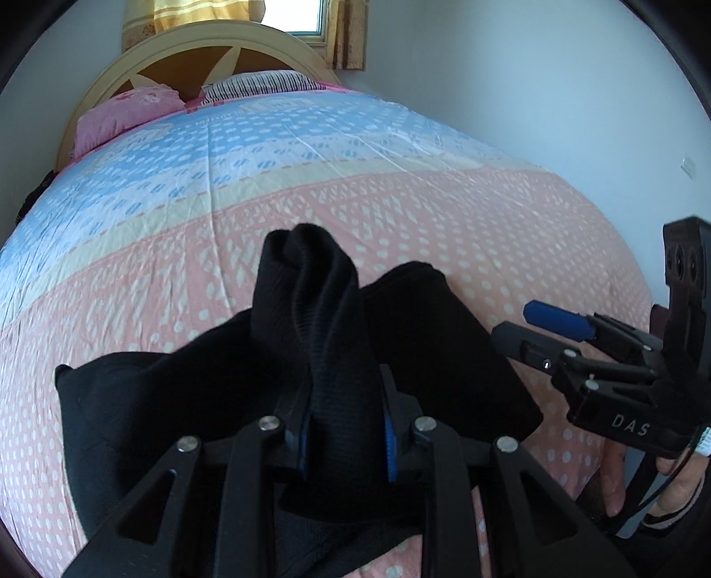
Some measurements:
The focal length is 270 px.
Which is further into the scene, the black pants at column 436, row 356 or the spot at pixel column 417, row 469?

the black pants at column 436, row 356

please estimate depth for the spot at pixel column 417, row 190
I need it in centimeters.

34.9 cm

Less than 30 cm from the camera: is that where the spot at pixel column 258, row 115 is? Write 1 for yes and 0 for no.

0

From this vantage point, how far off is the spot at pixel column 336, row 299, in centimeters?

11.9 cm

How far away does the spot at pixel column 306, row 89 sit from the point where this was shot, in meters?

1.051 m

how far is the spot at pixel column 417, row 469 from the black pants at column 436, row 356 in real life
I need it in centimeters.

10.4 cm

